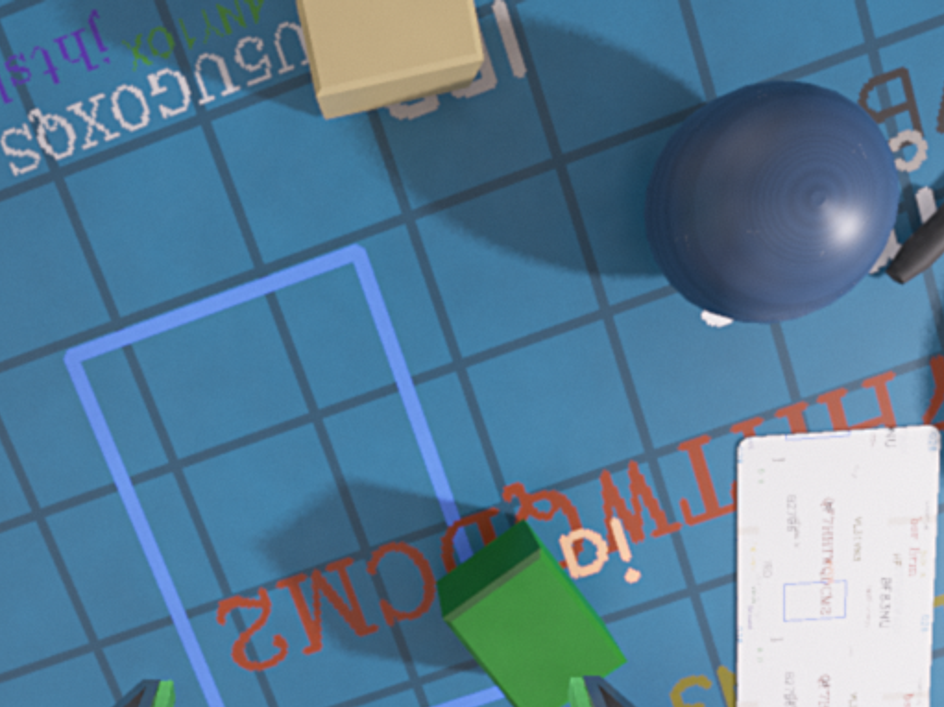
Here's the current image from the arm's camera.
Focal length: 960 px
delta to the ball (gripper frame):
right by 8.3 centimetres / up by 6.3 centimetres / forward by 7.5 centimetres
Fingers up or down in cam image for the cube at [388, 50]:
up
pre-approach fingertip alignment for the plug:
right by 14.5 centimetres / up by 4.5 centimetres
jaw tip to the block at [525, 623] distance:
8.4 centimetres
the card depth (from camera):
26.9 centimetres
point [111, 275] separation from fingertips:
14.3 centimetres
forward gripper travel left to the plug:
11.5 centimetres
forward distance from the jaw tips along the approach axis to the cube at [388, 50]:
10.1 centimetres
